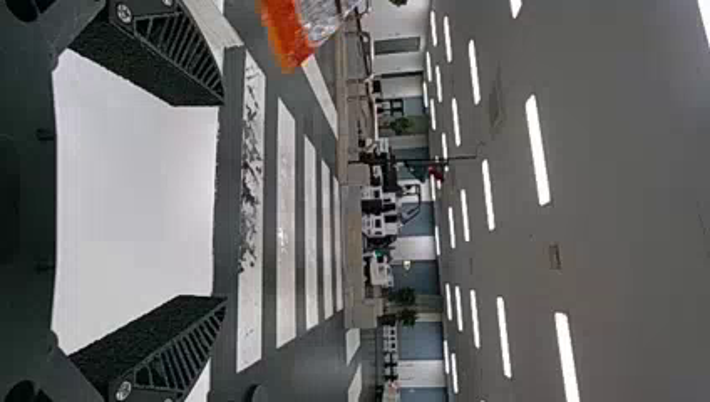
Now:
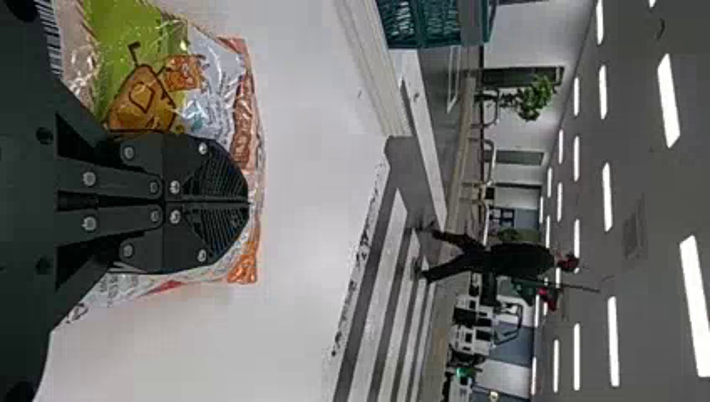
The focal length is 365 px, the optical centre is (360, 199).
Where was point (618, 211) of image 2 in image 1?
[483, 85]
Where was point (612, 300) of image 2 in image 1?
[485, 162]
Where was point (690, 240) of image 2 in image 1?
[532, 99]
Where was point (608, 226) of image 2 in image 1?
[477, 100]
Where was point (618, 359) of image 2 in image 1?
[493, 208]
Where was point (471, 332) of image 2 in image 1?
[379, 218]
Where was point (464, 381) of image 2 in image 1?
[381, 259]
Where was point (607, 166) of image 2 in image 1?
[471, 43]
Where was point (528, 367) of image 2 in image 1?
[432, 235]
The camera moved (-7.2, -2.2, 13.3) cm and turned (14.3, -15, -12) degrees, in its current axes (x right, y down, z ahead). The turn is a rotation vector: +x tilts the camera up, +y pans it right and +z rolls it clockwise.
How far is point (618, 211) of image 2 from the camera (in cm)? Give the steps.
In image 1: (483, 85)
Lens distortion: small
With the camera's turn undone = (483, 85) rotated by (-14.3, 15, 12) degrees = (609, 211)
Shift in x = 609 - 618 = -9 px, too small to triangulate
Depth by eye ≈ 565.1 cm
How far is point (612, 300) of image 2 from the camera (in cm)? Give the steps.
In image 1: (485, 162)
Lens distortion: small
With the camera's turn undone = (485, 162) rotated by (-14.3, 15, 12) degrees = (604, 297)
Shift in x = 604 - 612 = -8 px, too small to triangulate
Depth by eye ≈ 546.7 cm
